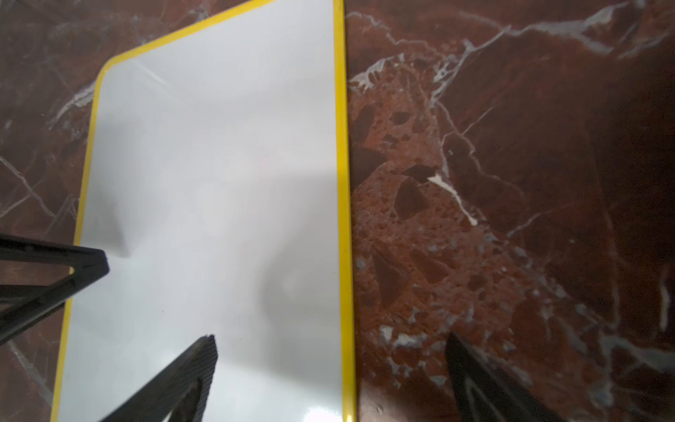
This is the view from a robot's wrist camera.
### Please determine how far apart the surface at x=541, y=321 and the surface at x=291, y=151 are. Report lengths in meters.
Estimated: 0.131 m.

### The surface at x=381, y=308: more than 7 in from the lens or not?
No

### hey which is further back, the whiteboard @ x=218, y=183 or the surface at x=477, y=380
Probably the whiteboard @ x=218, y=183.

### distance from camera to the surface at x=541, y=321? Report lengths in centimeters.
Looks like 8.9 cm.

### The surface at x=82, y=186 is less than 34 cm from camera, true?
Yes

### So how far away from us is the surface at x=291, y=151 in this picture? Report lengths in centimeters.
It's about 13.3 cm away.

